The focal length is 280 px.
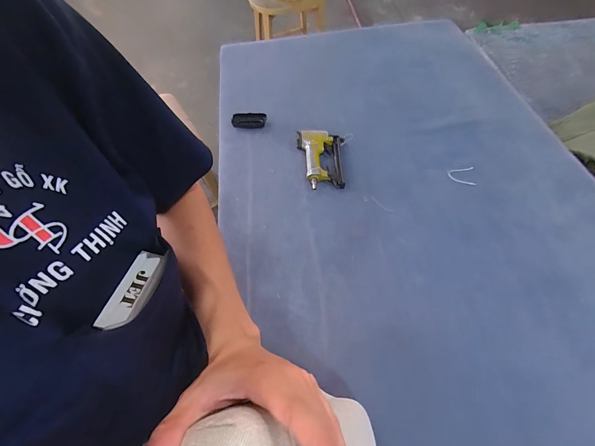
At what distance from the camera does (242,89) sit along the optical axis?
1350 millimetres

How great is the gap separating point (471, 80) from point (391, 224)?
0.76 m

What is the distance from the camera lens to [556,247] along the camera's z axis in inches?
26.72

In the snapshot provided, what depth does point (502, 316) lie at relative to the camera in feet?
1.94

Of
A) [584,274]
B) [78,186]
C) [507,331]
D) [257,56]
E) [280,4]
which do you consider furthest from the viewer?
[280,4]

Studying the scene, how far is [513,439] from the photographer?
466mm

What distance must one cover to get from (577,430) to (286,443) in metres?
0.58

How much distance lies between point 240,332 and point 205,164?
199mm

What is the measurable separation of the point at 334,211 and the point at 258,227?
196 millimetres

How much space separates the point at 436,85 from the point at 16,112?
3.826ft

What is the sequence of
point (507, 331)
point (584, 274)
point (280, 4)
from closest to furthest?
point (507, 331) < point (584, 274) < point (280, 4)

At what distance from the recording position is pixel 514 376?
1.728 feet

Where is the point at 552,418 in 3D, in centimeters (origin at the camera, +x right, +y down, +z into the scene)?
(43.2, 33.0, 48.0)

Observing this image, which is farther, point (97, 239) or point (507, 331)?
point (507, 331)

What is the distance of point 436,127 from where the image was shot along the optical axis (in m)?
0.91

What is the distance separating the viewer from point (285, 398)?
17.7 centimetres

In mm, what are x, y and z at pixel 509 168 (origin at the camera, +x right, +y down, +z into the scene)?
(608, -158, 813)

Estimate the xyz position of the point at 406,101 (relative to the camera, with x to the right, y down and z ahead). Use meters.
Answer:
(0.374, -0.414, 0.969)

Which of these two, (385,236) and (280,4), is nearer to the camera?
(385,236)

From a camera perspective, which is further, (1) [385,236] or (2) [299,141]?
(2) [299,141]

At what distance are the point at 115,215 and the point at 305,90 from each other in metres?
1.17

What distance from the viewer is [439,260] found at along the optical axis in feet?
2.14

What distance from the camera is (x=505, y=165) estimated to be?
2.686 feet
